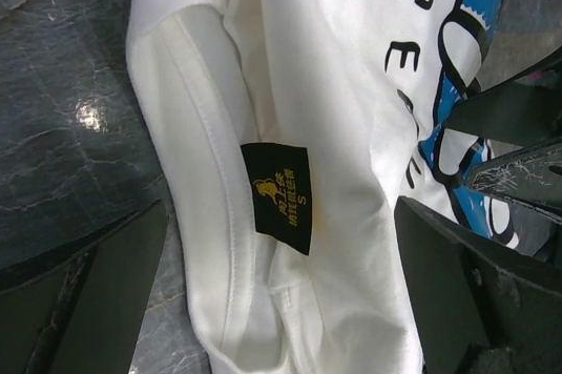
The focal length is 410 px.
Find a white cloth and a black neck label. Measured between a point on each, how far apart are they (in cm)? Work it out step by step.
White cloth: pixel (269, 14), depth ≈ 13.1 cm
Black neck label: pixel (278, 170), depth ≈ 15.1 cm
Offset in the image plane ≈ 5.1 cm
Depth offset = 15.1 − 13.1 = 2.0 cm
Total distance = √(offset in the image plane² + depth offset²) = √(5.1² + 2.0²) = 5.5 cm
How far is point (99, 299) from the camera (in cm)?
9.7
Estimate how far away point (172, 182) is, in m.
0.154
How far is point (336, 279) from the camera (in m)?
0.160
